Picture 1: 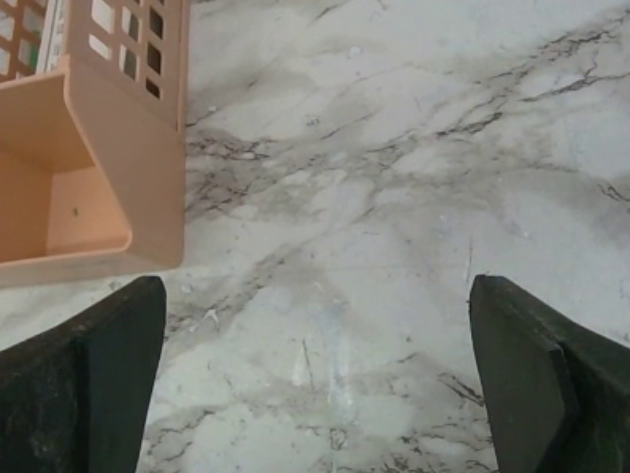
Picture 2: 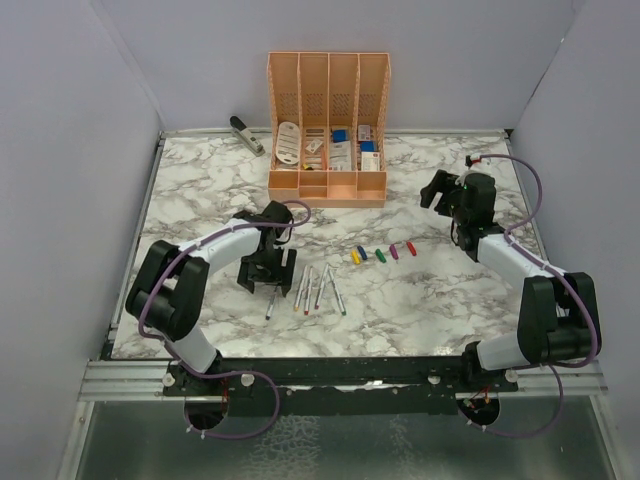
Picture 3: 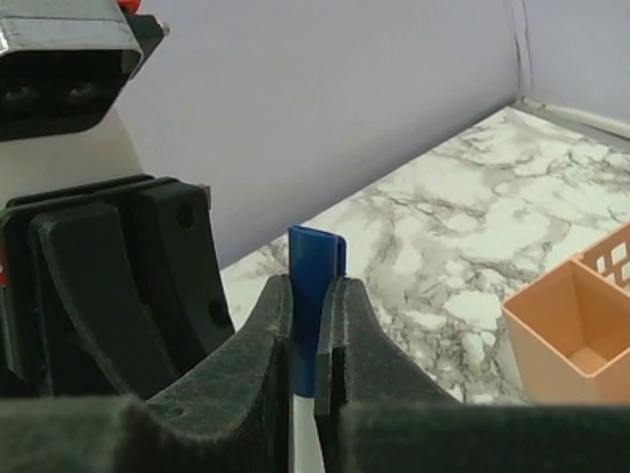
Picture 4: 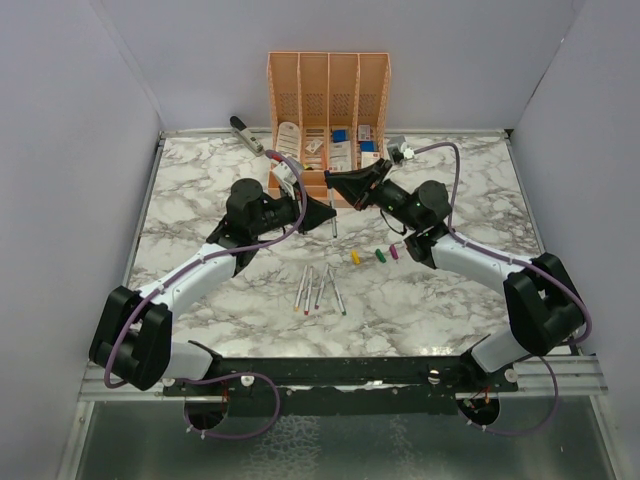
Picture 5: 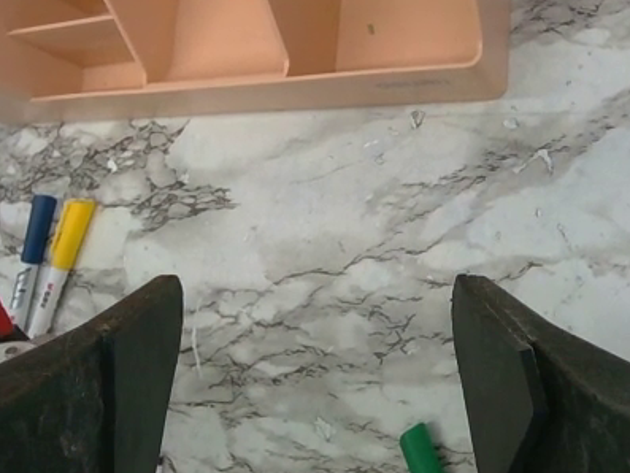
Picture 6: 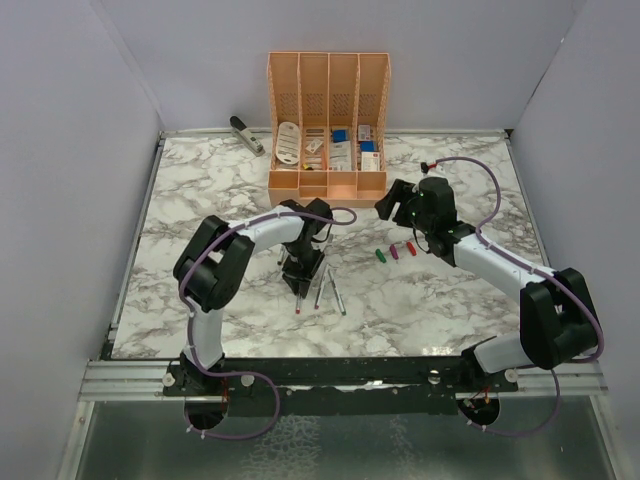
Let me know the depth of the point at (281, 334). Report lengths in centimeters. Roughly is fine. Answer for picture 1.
29
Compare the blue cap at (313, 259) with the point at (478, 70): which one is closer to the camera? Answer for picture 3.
blue cap at (313, 259)
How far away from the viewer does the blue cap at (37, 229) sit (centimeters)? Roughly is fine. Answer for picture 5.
37
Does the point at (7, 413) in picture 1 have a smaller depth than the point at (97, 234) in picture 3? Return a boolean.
True
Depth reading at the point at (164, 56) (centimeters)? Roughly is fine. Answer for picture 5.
31
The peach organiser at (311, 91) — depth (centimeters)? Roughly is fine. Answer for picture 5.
27
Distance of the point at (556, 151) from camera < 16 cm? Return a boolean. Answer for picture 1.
False
